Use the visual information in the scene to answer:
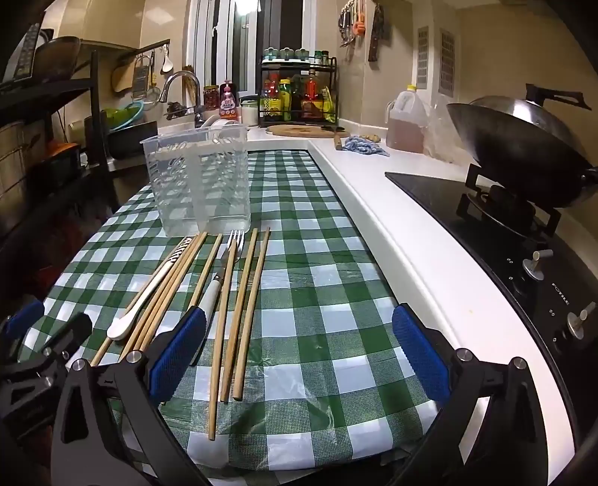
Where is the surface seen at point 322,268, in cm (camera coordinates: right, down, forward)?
(2.8, 3.0, 27.1)

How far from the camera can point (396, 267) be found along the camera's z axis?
0.21m

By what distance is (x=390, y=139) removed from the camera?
2.339 feet

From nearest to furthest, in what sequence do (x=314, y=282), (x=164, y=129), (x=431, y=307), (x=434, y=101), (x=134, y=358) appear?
(x=134, y=358) → (x=431, y=307) → (x=314, y=282) → (x=434, y=101) → (x=164, y=129)

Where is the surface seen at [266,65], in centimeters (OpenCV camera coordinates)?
(-16.5, -90.2, 91.2)

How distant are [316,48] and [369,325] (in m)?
1.43

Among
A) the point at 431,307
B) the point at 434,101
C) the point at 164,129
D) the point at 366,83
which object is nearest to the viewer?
the point at 431,307

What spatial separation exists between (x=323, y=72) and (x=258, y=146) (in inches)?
28.18

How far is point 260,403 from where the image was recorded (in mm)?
140

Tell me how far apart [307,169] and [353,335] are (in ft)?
1.60

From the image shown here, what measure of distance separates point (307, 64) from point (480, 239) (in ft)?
3.80

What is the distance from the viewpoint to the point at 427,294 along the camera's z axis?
162 millimetres

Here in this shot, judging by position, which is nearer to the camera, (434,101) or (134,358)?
(134,358)

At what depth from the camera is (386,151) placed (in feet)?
2.15

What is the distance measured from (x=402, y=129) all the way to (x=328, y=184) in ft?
1.37

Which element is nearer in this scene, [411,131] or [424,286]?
[424,286]

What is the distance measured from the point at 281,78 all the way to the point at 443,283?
122.2cm

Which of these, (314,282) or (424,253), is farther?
(314,282)

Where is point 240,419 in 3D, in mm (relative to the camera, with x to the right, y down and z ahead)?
(-42, 127, 127)

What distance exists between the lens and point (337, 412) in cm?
13.5

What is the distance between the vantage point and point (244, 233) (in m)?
0.33

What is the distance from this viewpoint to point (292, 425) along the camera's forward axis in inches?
4.98

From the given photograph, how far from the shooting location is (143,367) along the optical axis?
0.06 metres
